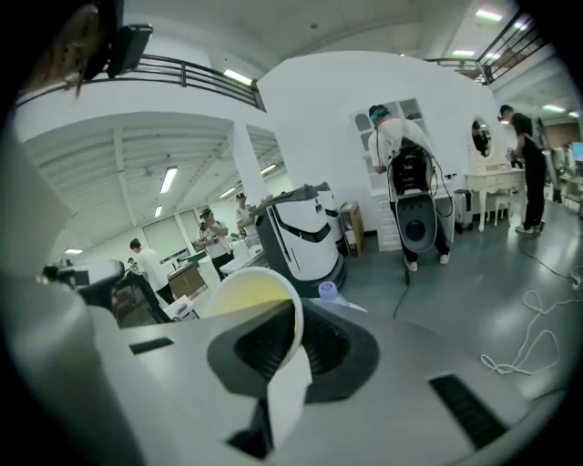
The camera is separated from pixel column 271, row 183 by 17 ft.
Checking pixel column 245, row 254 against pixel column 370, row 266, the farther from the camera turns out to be pixel column 245, row 254.
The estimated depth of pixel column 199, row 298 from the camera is 8 ft.
